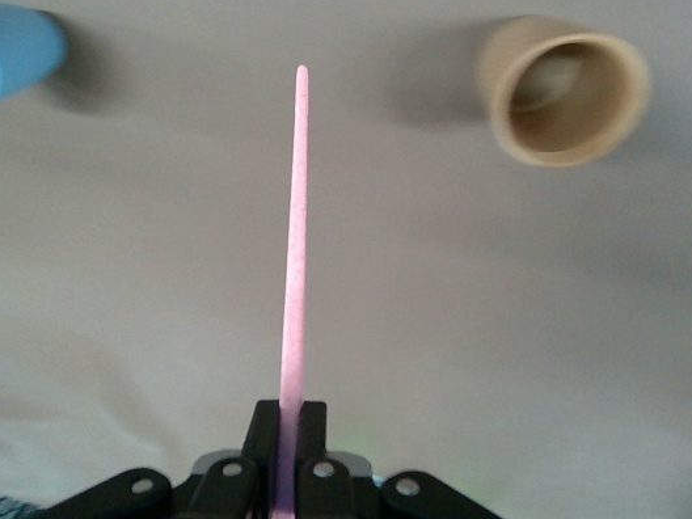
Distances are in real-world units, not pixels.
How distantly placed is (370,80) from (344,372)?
33.7 centimetres

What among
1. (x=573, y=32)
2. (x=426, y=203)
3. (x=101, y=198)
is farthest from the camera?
(x=101, y=198)

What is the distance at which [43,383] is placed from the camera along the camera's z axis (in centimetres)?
68.6

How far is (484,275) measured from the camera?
1.689 feet

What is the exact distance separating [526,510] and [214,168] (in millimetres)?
597

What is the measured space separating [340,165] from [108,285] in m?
0.32

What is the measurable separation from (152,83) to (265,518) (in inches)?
16.79

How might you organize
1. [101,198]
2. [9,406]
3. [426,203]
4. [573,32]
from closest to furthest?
[573,32] → [426,203] → [101,198] → [9,406]

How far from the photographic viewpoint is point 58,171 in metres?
0.51

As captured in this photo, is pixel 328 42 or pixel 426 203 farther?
pixel 426 203

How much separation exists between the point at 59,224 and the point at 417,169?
15.49 inches

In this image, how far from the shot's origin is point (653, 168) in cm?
44.0

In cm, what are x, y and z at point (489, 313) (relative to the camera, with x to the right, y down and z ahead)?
(15.0, 5.7, 53.8)

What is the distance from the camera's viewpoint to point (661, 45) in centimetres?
39.2

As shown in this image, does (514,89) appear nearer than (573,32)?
No

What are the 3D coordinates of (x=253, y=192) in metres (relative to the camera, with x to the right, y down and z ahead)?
(-0.091, -0.067, 0.498)

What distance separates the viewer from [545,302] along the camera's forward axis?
1.711 ft

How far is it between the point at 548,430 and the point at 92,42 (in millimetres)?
637

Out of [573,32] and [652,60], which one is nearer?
[573,32]

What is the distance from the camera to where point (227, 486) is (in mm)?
112

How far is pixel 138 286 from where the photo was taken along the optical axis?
57.7cm

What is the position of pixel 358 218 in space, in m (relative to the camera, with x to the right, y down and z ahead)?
(0.012, -0.041, 0.499)

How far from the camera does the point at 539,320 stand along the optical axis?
0.53m
